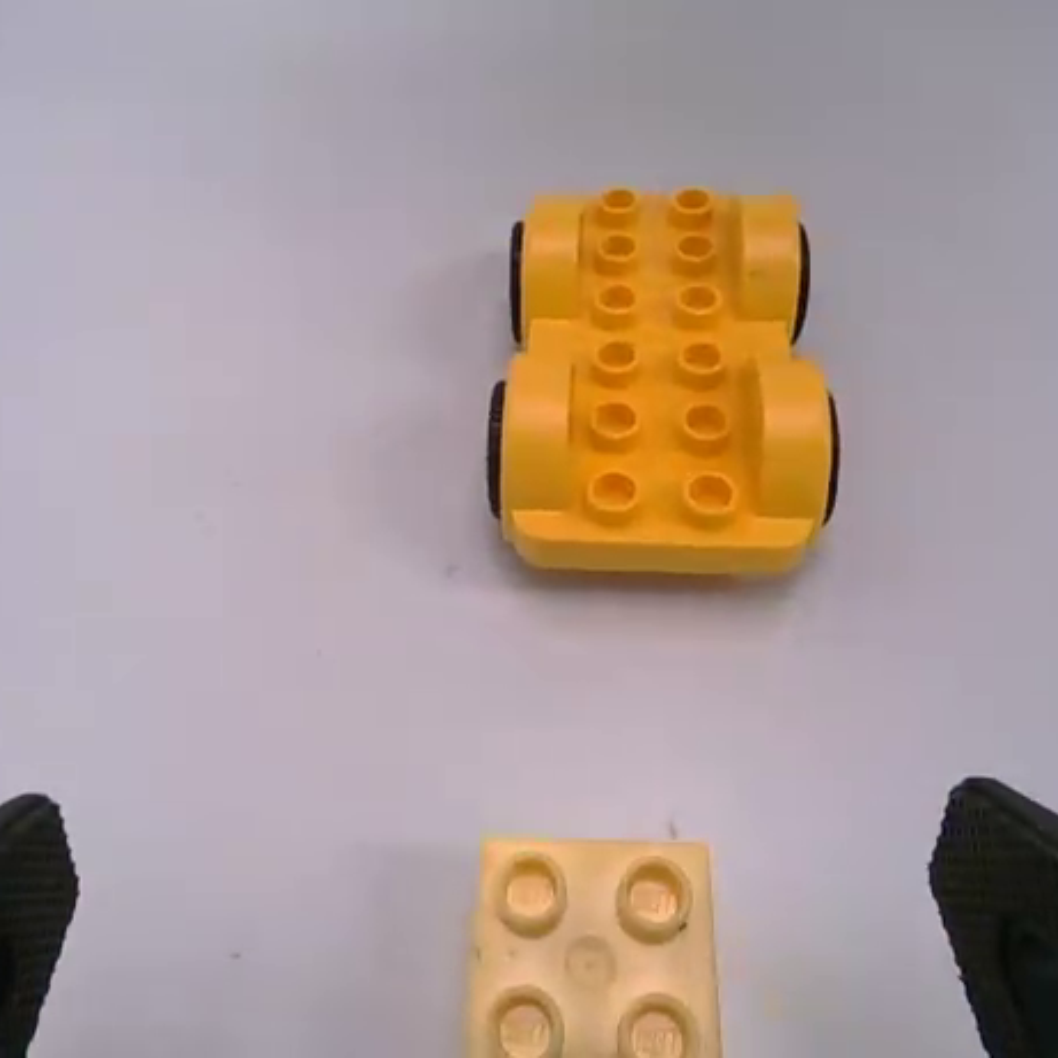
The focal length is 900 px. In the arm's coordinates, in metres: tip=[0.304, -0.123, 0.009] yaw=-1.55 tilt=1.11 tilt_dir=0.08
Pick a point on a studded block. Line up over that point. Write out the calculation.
Studded block: pixel (593, 962)
Where the gripper would land: (530, 905)
Error right in the picture ≈ 0.008 m
Error up in the picture ≈ -0.007 m
Picture right, in the arm's axes = (cos(yaw), sin(yaw)) = (cos(-1.55), sin(-1.55)) = (0.021, -1.000)
Picture up, in the arm's axes = (-sin(yaw), cos(yaw)) = (1.000, 0.021)
Move = error right × picture right + error up × picture up = 0.008 × (0.021, -1.000) + (-0.007) × (1.000, 0.021) = (-0.007, -0.008) m
New position = tip + move = (0.304, -0.123) + (-0.007, -0.008) = (0.297, -0.131) m
Length of the move = √((-0.007)² + (-0.008)²) = 0.011 m
Lined up before moving (within 0.02 m)? 0.011 < 0.02, so yes
